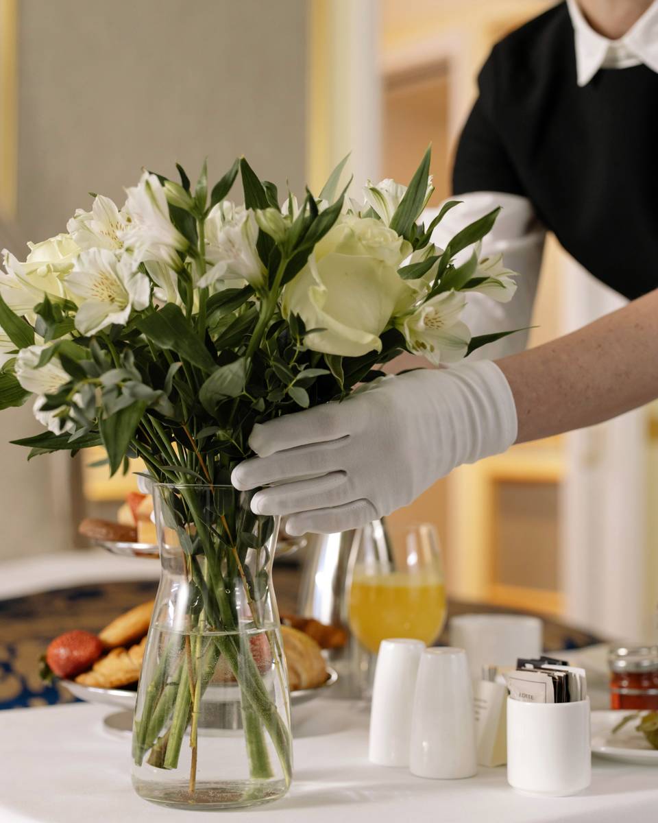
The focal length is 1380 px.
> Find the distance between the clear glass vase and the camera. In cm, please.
99.9
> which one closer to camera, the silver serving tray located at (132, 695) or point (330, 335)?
point (330, 335)
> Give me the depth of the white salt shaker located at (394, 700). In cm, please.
115.3
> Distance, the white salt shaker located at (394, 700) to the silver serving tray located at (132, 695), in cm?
22.7
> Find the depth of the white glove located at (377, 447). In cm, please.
106.1
